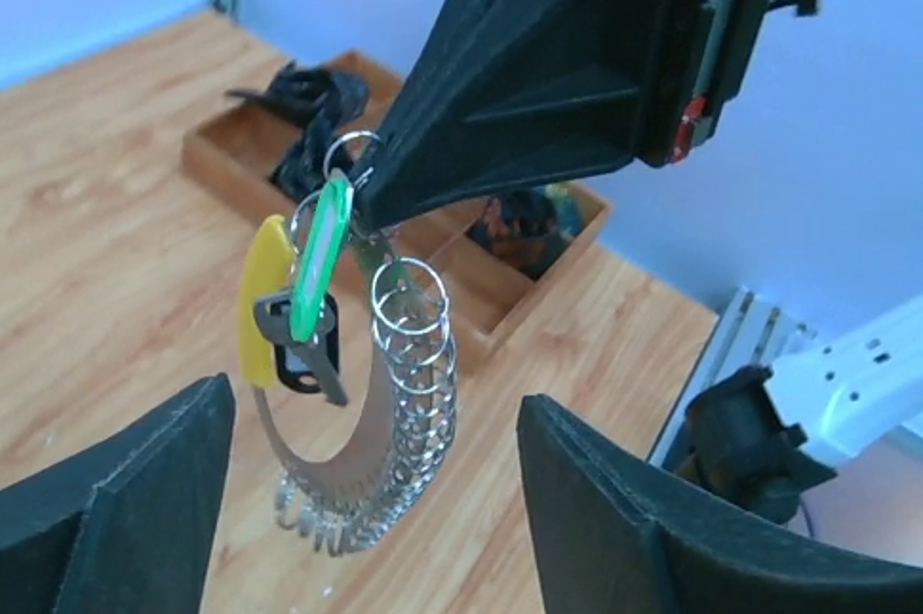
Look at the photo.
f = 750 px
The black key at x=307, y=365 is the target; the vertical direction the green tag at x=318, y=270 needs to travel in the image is down.
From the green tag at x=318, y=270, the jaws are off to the right as seen in the photo.
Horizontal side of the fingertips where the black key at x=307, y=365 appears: left
